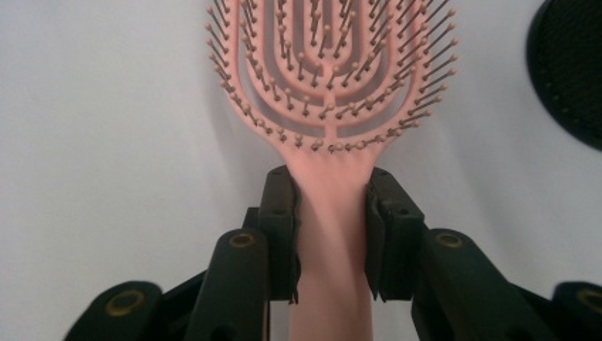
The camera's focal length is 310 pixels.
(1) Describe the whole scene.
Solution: A pink vented hairbrush with many ball-tipped bristles lies on a pale surface, its handle between two dark gripper jaws. Part of a dark, round, mesh-textured object shows at the upper right edge.
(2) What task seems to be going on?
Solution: A gripper seems to be grasping a pink hairbrush by its handle.
(3) The point at [132, 250] is how far from the camera?
Solution: approximately 0.116 m
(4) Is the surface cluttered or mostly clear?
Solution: Mostly clear
(5) What's the camera depth reading for the point at [489, 253]?
Solution: approximately 0.116 m
(6) How much farther from the viewer is the point at [565, 56] than the hairbrush at [330, 85]?
Solution: approximately 0.030 m
